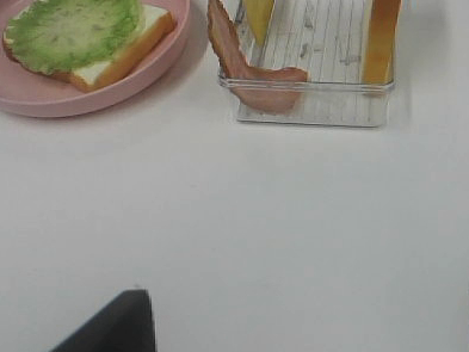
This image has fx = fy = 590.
Is the bread slice at <87, 78> leftwards compared to the claw?
Yep

How far in front of the end effector tip, along its axis, is the bread slice at <87, 78>, in cm? Answer in a sentence.
Measured along the approach axis, the fingertips are short of the bread slice at <87, 78> by 38.3 cm.

